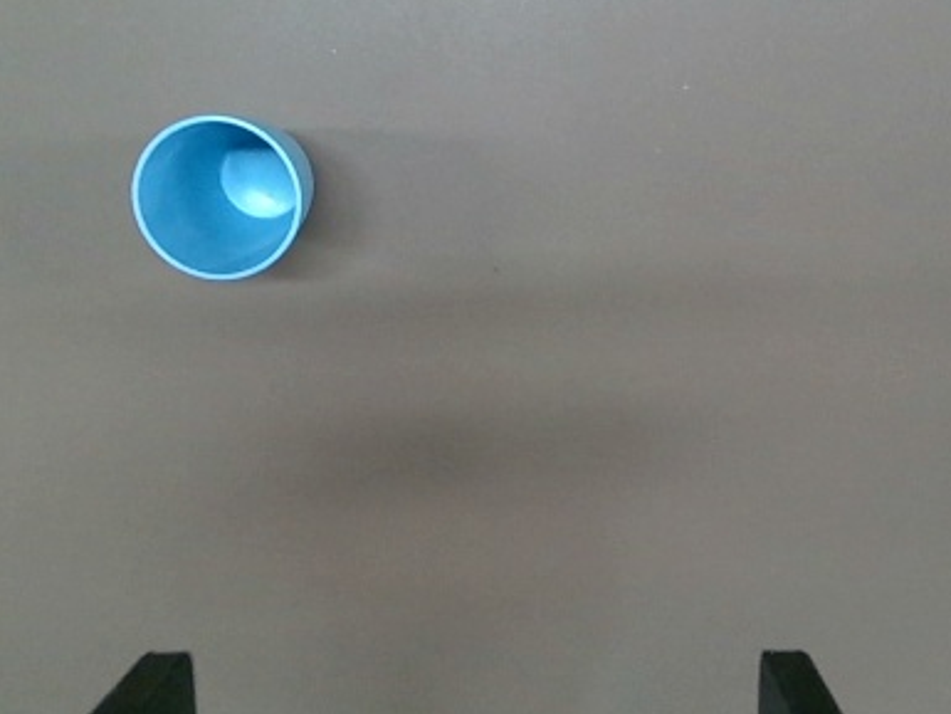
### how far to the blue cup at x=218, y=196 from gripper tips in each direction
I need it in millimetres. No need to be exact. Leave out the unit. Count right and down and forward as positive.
(-173, -93, +385)

